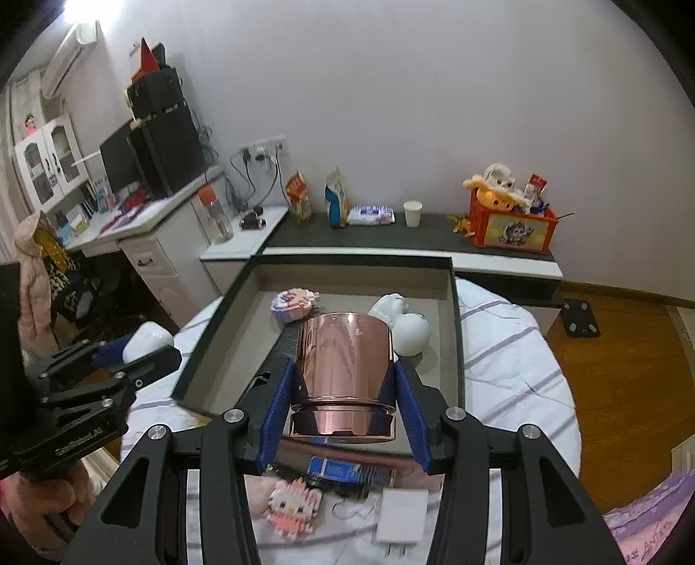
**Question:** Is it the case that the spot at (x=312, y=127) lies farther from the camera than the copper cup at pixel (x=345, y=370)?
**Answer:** yes

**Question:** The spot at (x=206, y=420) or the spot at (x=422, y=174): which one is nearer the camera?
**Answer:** the spot at (x=206, y=420)

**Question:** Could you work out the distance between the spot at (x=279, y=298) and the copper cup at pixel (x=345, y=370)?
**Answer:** 25.7 centimetres

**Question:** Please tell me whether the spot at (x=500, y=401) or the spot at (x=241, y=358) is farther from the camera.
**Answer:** the spot at (x=241, y=358)

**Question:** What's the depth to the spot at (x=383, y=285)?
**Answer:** 35.9 centimetres

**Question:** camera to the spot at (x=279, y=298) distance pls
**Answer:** 34.1 centimetres

